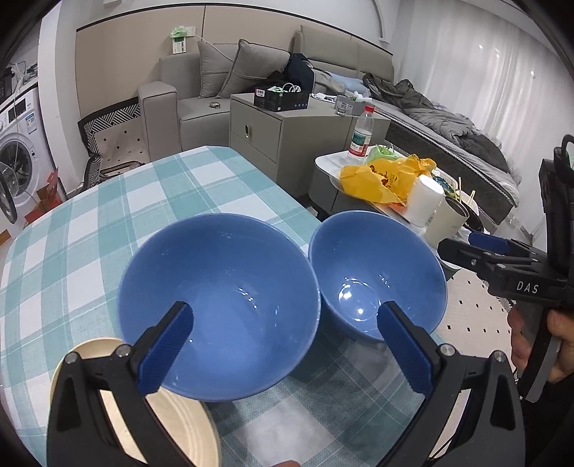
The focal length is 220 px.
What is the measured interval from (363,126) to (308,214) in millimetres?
505

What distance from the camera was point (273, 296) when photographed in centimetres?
21.8

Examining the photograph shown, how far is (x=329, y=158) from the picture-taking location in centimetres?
76.3

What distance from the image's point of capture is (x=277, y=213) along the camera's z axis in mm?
375

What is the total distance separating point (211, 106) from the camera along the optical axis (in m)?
1.105

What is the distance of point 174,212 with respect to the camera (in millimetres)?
348

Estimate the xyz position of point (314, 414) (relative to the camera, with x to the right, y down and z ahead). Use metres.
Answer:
(0.030, 0.183, 0.174)

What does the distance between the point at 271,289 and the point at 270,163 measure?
0.680 m

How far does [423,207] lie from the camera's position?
519 mm

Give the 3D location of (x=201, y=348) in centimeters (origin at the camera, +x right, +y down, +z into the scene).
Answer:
(-8.6, 11.2, 19.4)

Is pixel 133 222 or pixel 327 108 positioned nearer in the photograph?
pixel 133 222

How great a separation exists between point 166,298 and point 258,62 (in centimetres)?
148.9

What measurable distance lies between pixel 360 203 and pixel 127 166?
5.030 ft

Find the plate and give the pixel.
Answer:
(187, 424)

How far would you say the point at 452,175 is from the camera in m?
1.100

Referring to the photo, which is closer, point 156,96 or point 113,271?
point 113,271

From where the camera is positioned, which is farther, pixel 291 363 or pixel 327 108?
pixel 327 108

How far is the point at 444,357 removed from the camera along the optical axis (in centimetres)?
5.7
